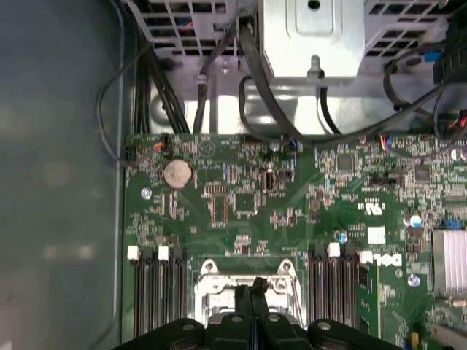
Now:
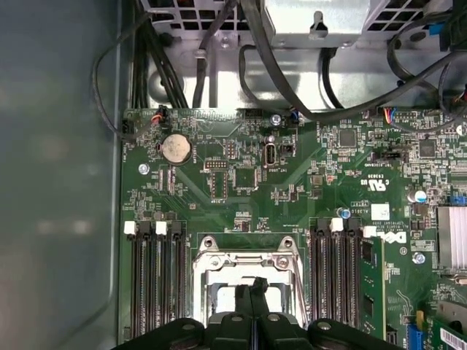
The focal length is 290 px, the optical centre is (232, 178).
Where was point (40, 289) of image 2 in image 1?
[48, 324]
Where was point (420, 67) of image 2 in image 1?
[416, 93]
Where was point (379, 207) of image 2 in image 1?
[375, 230]
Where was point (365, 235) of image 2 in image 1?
[361, 261]
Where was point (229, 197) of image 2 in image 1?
[229, 221]
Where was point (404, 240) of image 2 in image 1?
[400, 263]
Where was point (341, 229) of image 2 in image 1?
[338, 254]
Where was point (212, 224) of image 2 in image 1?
[213, 248]
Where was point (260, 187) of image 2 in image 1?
[259, 211]
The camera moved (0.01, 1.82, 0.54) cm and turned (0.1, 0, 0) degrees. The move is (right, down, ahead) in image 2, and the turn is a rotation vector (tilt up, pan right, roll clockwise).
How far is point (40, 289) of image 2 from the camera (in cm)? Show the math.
Same point in image 1: (48, 324)
Lens distortion: small
With the camera's turn undone = (48, 324) rotated by (-0.1, 0, 0) degrees = (48, 325)
Disparity in y = 325 − 289 = 36 px
Pixels from centre = 325 − 178 = 147 px
Depth = (focal length × move down − pixels from centre × move ahead) / disparity = (290 × 1.82 − 147 × 0.54) / 36 = (527.8 − 79.38) / 36 = 448.42 / 36 = 12.5 cm
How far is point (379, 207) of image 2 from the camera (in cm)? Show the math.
Same point in image 1: (375, 230)
Lens distortion: small
With the camera's turn undone = (375, 230) rotated by (-0.1, 0, 0) degrees = (375, 231)
Disparity in y = 231 − 207 = 24 px
Pixels from centre = 231 − 178 = 53 px
Depth = (focal length × move down − pixels from centre × move ahead) / disparity = (290 × 1.82 − 53 × 0.54) / 24 = (527.8 − 28.62) / 24 = 499.18 / 24 = 20.8 cm
